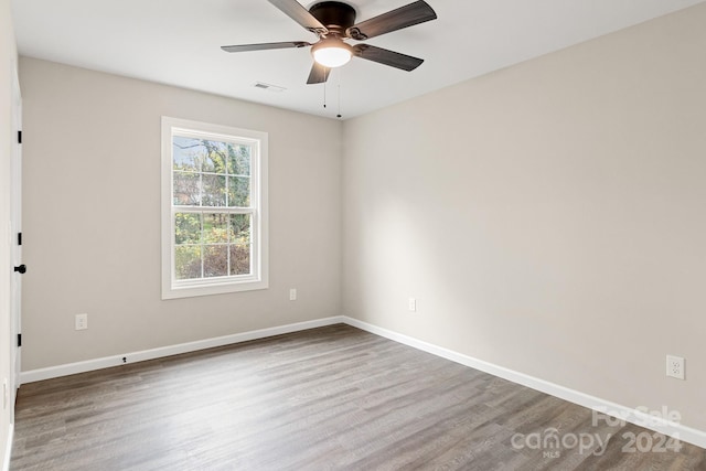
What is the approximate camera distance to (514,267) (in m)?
3.17

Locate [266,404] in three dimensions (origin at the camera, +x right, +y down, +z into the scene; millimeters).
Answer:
(-601, 1172, 2730)

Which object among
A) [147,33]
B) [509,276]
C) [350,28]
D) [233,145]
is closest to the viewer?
[350,28]

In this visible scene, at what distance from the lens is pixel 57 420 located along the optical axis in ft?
8.13

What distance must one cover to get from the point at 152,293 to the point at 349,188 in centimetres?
244

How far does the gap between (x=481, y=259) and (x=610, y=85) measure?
5.13ft

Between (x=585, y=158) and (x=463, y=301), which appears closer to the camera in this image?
(x=585, y=158)

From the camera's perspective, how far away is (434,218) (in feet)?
12.5

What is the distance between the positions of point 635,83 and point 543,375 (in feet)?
6.95

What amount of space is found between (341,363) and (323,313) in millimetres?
1327

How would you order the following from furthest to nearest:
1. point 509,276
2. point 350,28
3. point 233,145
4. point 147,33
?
point 233,145 > point 509,276 > point 147,33 > point 350,28

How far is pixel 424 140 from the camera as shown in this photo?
12.8ft

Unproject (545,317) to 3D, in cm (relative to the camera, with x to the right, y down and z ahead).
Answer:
(145, 62, 297)

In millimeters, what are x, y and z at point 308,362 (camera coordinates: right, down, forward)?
(-402, 1141, 3535)

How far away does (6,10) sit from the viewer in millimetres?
1953

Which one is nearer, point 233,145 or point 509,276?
point 509,276

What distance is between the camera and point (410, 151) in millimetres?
4043

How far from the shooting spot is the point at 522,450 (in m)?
2.19

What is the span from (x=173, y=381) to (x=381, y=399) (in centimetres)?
165

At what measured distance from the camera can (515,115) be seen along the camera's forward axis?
3143 millimetres

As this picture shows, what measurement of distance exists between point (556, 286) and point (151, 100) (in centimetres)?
377

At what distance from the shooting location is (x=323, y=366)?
344 cm
